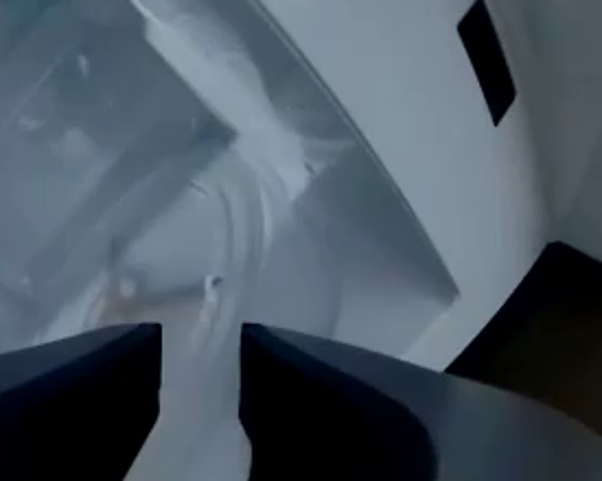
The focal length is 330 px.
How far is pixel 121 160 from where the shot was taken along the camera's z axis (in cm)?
23.8

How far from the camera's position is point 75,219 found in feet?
0.816

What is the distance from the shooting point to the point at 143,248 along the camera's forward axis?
0.233 meters

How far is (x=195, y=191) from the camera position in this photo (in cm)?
23.3

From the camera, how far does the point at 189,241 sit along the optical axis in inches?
8.14

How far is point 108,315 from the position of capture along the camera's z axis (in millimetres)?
208

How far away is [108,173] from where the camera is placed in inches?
9.44

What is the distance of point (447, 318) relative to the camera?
0.095 metres
